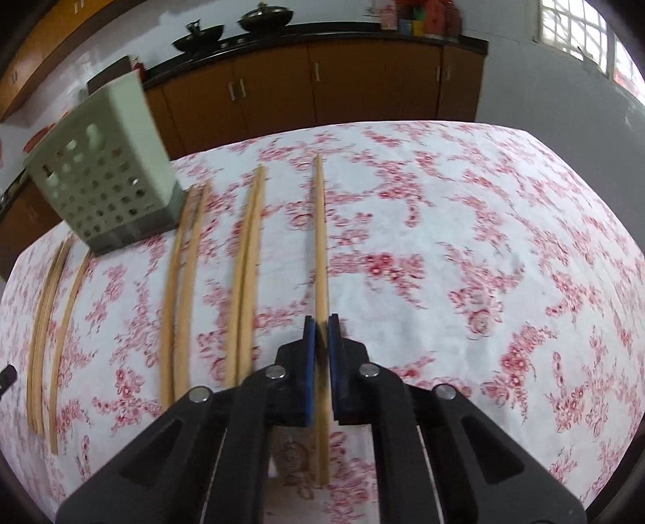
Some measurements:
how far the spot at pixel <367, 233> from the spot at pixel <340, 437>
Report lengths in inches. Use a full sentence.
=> The estimated distance from the spot at pixel <340, 437> to the spot at pixel <367, 233> is 5.2 inches.
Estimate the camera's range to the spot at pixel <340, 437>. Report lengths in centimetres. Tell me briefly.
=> The spot at pixel <340, 437> sits 9.7 centimetres from the camera.
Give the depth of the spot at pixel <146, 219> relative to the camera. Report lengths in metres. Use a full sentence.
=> Looking through the camera, the spot at pixel <146, 219> is about 0.183 metres away.
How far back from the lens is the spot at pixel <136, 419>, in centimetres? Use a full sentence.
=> The spot at pixel <136, 419> is at a depth of 9.8 centimetres.
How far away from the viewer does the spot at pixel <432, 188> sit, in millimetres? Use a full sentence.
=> The spot at pixel <432, 188> is at a depth of 206 millimetres.
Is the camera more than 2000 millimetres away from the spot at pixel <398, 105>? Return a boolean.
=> False
